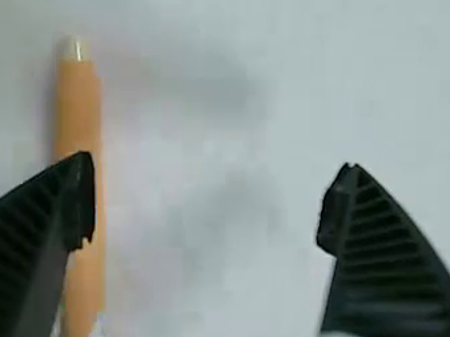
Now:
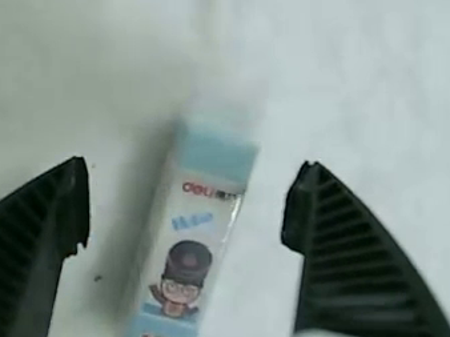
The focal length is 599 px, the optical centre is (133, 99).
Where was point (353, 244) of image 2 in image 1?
on the gripper
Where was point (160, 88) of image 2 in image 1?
out of view
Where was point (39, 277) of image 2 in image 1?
on the gripper
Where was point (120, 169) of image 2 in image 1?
out of view
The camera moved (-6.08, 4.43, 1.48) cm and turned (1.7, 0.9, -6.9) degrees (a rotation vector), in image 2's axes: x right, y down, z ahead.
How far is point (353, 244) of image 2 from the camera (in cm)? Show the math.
In image 1: it moves with the camera, so can't triangulate
Depth by eye ≈ 10.2 cm
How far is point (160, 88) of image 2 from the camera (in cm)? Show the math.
In image 1: out of view, so can't triangulate
Depth by eye ≈ 14.2 cm
